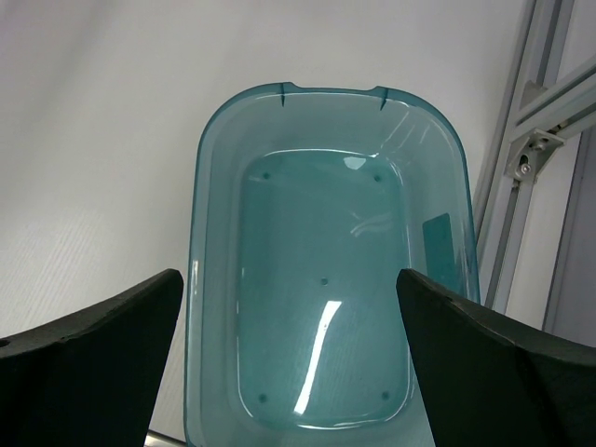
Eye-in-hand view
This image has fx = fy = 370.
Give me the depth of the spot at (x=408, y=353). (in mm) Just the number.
393
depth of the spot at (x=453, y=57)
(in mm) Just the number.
461
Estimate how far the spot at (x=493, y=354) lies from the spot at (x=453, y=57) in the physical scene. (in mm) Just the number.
479
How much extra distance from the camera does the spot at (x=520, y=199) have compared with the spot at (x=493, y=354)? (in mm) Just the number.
348
